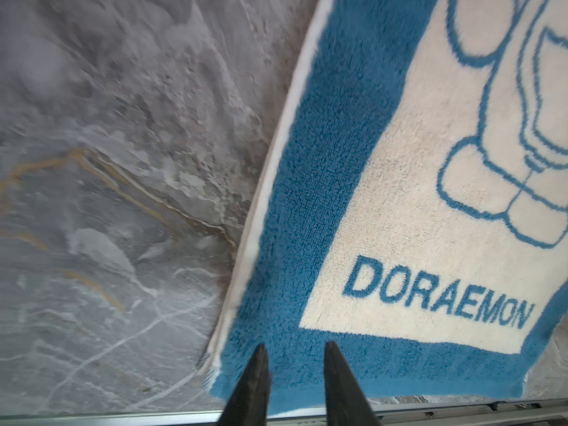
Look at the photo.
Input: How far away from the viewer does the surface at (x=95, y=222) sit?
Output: Close to 0.106 metres.
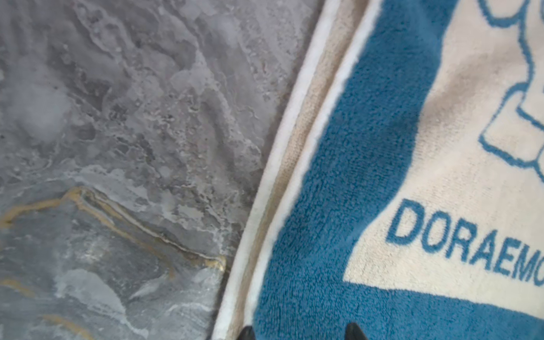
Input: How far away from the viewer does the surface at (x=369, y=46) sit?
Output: Close to 0.120 metres.
